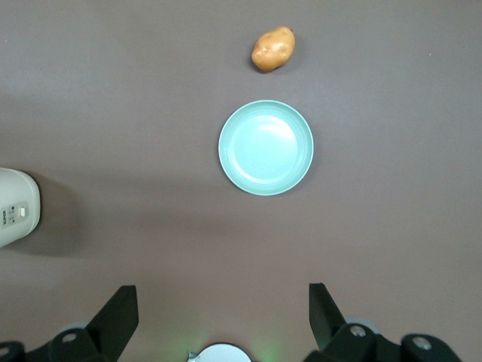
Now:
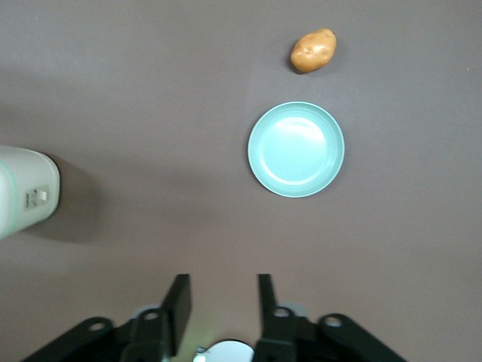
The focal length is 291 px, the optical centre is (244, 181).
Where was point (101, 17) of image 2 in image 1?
[67, 35]
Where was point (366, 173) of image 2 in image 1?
[339, 166]
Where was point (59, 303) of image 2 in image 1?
[49, 318]
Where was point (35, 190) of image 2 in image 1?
[12, 207]
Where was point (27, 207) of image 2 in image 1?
[5, 224]
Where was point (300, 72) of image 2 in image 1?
[262, 71]
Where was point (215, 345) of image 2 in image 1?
[205, 349]
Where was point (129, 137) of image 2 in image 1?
[103, 149]
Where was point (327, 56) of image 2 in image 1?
[286, 54]
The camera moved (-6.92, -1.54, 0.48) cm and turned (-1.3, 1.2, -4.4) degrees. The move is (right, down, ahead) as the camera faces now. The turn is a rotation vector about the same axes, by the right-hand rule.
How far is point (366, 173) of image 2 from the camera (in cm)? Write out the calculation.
Same point in image 1: (339, 166)
Lens distortion: small
Corrected for the turn = (339, 166) rotated by (1.3, -1.2, 4.4) degrees = (334, 167)
Parallax in x = 334 - 366 = -32 px
Pixels from centre = 334 - 244 = 90 px
Depth = (focal length × move right - pixels from centre × move ahead) / parallax = (291 × (-6.92) - 90 × 0.48) / (-32) = (-2013.72 - 43.2) / (-32) = -2056.92 / (-32) = 64.3 cm
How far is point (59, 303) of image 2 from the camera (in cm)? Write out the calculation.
Same point in image 1: (49, 318)
Lens distortion: small
Corrected for the turn = (49, 318) rotated by (1.3, -1.2, 4.4) degrees = (32, 296)
Parallax in x = 32 - 59 = -27 px
Pixels from centre = 32 - 244 = -212 px
Depth = (focal length × move right - pixels from centre × move ahead) / parallax = (291 × (-6.92) - (-212) × 0.48) / (-27) = (-2013.72 - (-101.76)) / (-27) = -1911.96 / (-27) = 70.8 cm
